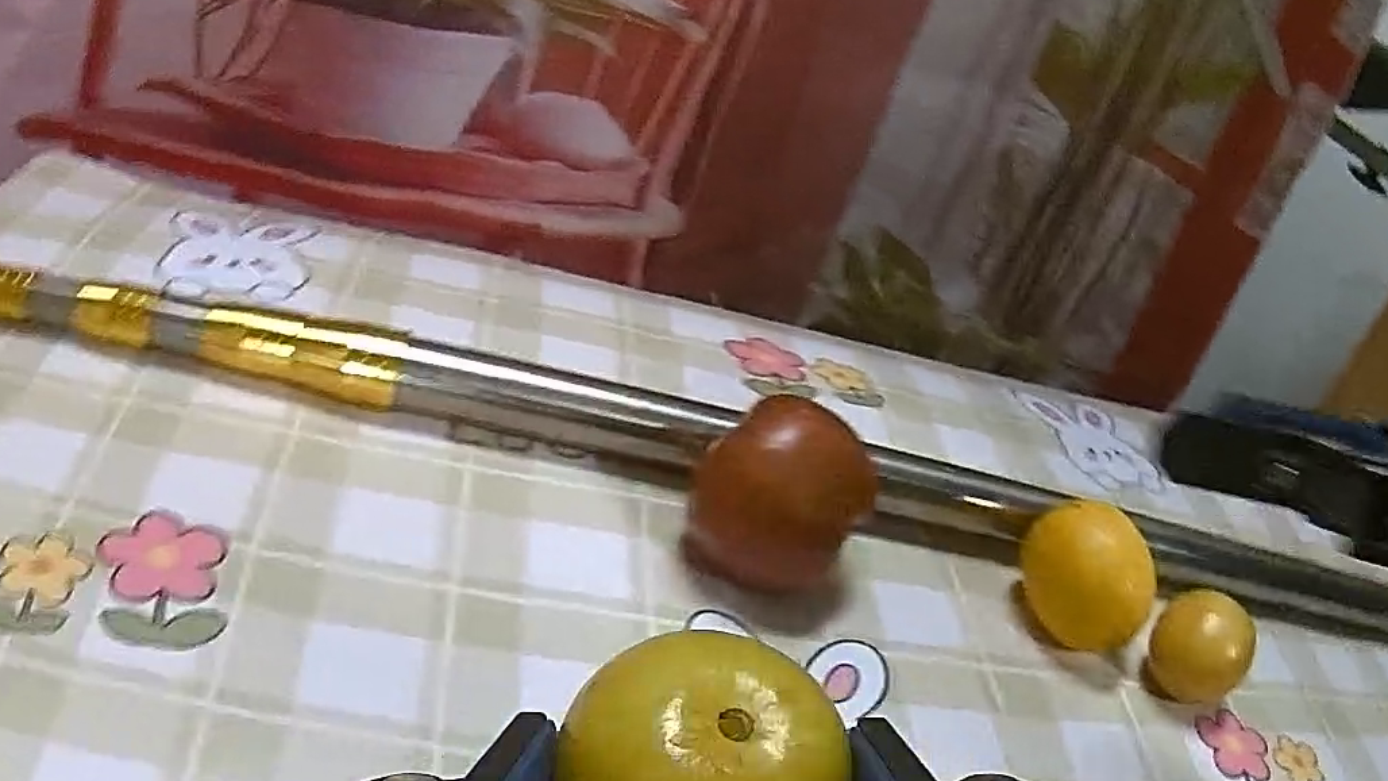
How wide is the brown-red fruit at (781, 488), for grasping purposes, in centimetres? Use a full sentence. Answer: The brown-red fruit at (781, 488) has a width of 5.4 centimetres.
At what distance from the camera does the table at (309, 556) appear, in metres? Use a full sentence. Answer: The range from the camera to the table at (309, 556) is 0.297 metres.
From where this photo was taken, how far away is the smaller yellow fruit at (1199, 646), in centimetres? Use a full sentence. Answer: The distance between the lens and the smaller yellow fruit at (1199, 646) is 35.5 centimetres.
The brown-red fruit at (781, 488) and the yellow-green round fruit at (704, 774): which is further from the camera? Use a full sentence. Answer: Between the brown-red fruit at (781, 488) and the yellow-green round fruit at (704, 774), the one lying at greater depth is the brown-red fruit.
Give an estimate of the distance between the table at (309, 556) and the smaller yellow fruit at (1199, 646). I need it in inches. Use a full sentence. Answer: A straight line from the table at (309, 556) to the smaller yellow fruit at (1199, 646) would be 12.7 inches long.
